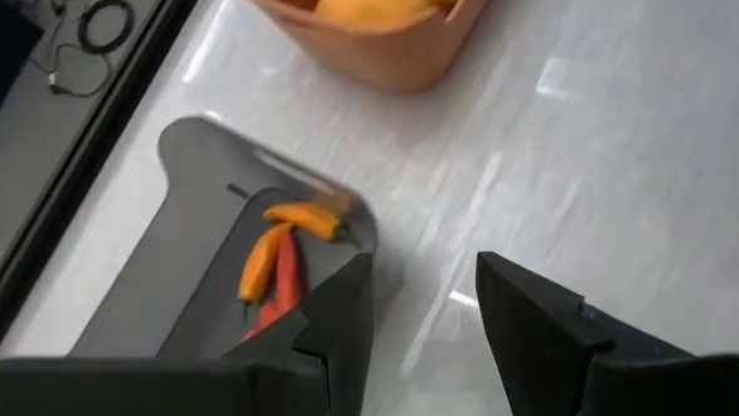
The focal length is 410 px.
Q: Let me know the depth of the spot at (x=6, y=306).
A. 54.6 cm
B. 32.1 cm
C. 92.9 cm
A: B.
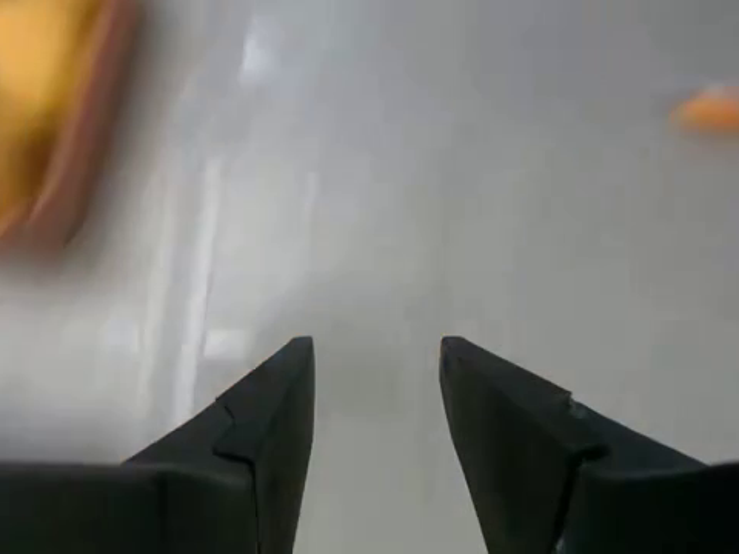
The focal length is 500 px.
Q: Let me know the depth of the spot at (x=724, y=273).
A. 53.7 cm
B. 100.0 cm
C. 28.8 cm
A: C.
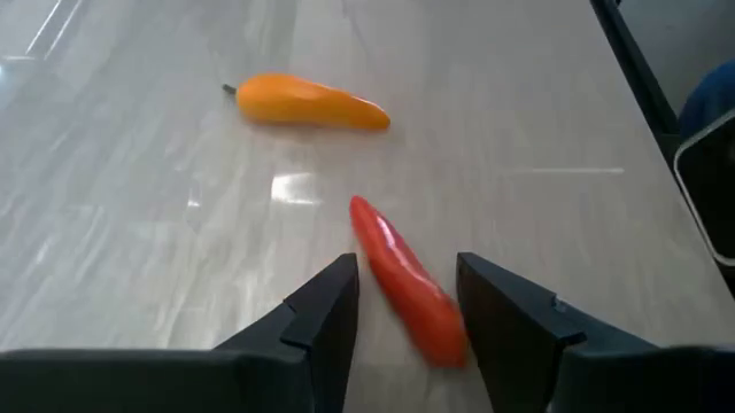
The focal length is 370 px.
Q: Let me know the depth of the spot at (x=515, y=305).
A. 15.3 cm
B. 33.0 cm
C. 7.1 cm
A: C.
